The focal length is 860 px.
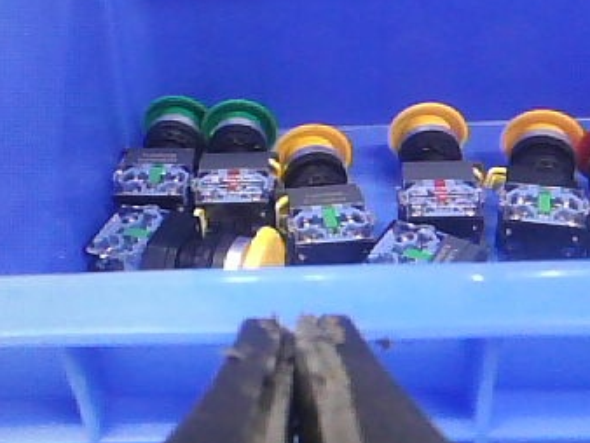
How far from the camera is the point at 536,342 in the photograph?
138 millimetres

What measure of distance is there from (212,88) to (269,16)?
5.0 centimetres

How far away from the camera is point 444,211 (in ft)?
1.200

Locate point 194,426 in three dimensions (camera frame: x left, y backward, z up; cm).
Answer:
(1.0, -8.4, -2.0)

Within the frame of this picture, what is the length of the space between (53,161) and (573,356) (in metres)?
0.233

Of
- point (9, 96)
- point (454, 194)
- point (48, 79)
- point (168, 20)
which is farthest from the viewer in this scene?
point (168, 20)

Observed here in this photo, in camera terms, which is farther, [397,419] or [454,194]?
[454,194]

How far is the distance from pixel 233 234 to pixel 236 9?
0.432 feet

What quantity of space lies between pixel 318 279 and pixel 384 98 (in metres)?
0.331

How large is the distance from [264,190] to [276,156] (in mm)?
30

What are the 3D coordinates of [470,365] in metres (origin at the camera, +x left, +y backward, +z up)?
(-0.029, -0.143, -0.024)

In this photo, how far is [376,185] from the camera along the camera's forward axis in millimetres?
425

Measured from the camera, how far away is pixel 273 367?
0.097 m

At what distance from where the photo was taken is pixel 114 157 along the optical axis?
1.321 ft

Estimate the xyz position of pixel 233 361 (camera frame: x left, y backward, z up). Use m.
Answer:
(0.007, -0.099, -0.016)

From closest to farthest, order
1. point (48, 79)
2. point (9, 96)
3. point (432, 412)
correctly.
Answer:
point (432, 412) → point (9, 96) → point (48, 79)

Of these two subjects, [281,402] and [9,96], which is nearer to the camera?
[281,402]

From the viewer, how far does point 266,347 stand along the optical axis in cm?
10.2

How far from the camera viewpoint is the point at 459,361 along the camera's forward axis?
5.62 inches

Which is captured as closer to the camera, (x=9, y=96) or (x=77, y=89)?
(x=9, y=96)

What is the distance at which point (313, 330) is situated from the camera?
0.109 meters

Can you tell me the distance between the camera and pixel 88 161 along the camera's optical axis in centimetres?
36.6

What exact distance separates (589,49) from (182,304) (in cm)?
36.1
